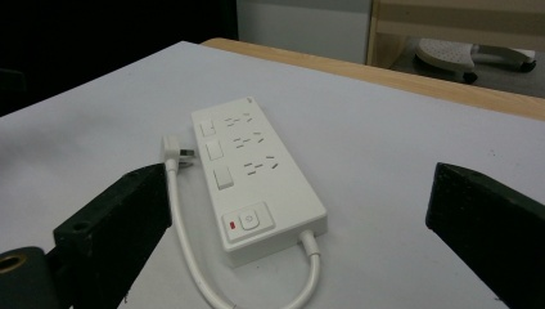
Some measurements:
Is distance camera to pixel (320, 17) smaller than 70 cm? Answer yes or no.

no

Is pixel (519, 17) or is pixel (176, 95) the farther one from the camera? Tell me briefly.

That would be pixel (519, 17).

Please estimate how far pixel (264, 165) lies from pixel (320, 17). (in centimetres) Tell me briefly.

145.5 cm or so.

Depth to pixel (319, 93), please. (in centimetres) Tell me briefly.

Approximately 41.1 cm.

